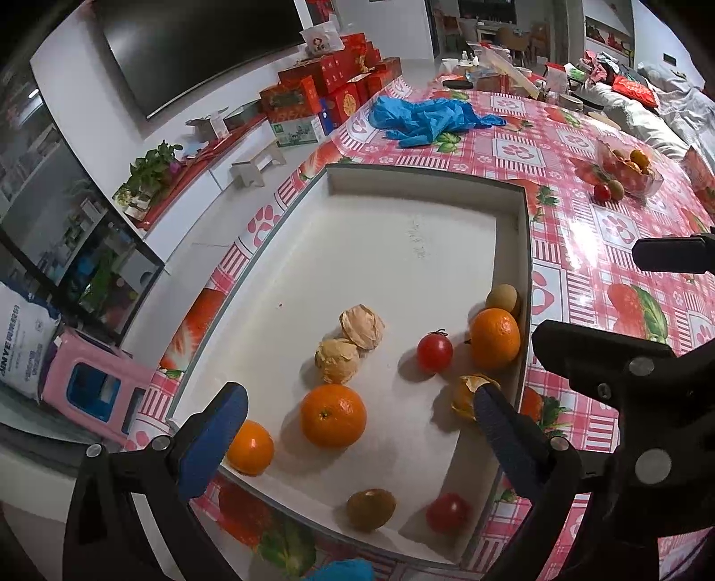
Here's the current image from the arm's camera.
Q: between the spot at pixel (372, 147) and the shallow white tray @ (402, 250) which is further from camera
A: spot at pixel (372, 147)
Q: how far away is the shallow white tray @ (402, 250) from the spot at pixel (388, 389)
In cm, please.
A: 11.8
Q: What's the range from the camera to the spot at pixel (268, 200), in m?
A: 0.251
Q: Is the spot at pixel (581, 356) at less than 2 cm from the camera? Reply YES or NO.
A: NO.
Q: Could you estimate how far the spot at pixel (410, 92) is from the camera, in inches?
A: 18.8
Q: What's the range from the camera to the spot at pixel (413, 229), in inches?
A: 9.5
